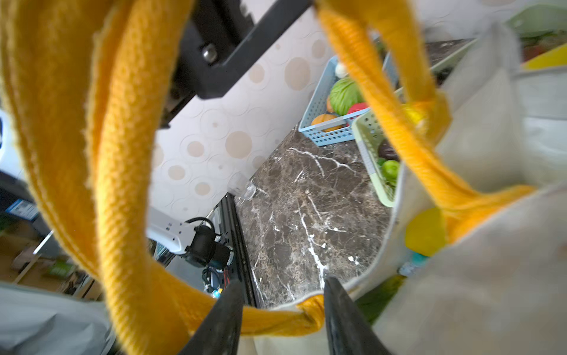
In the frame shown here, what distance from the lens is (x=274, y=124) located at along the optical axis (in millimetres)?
794

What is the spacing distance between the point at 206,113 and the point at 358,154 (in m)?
0.523

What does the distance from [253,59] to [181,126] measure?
688 millimetres

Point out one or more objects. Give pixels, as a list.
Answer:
- handle strap [276,319]

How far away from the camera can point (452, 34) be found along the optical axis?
0.465 meters

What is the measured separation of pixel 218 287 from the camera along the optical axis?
54.3 centimetres

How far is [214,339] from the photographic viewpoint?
0.062 meters

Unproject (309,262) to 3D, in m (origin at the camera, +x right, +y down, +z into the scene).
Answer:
(0.052, 0.166, 0.407)

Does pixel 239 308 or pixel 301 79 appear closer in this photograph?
pixel 239 308

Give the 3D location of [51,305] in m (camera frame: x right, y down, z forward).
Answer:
(-1.299, 0.679, 1.107)

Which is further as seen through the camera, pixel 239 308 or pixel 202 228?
pixel 202 228

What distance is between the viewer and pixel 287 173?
0.624 meters

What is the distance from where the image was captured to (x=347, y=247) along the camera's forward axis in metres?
0.369

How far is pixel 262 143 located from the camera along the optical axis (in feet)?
2.656

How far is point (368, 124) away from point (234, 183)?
536 mm

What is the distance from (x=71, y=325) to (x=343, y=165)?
172.5 centimetres

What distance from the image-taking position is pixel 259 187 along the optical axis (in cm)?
69.6

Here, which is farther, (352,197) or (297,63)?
(297,63)
